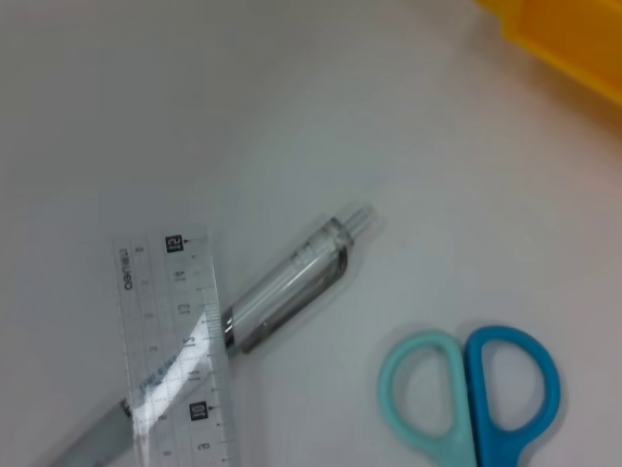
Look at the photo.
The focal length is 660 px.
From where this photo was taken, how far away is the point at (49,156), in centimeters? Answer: approx. 22.5 centimeters
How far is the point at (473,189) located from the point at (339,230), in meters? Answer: approx. 0.046 meters
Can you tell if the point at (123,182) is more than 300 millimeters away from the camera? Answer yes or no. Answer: no
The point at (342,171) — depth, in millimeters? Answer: approx. 215 millimeters
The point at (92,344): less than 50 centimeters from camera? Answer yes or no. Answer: yes
